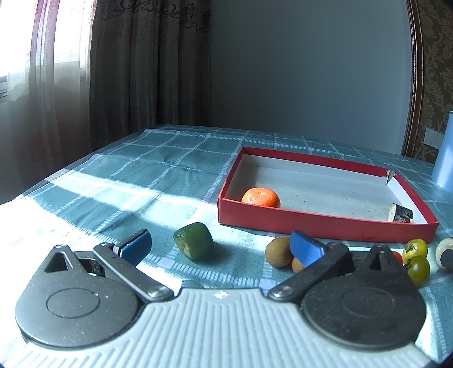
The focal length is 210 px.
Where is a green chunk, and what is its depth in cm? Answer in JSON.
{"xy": [192, 239], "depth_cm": 17.7}
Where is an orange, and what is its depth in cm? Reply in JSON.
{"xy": [265, 197], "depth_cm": 22.6}
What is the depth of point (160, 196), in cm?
28.1
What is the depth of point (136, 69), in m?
0.754
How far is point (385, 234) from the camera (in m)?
0.188
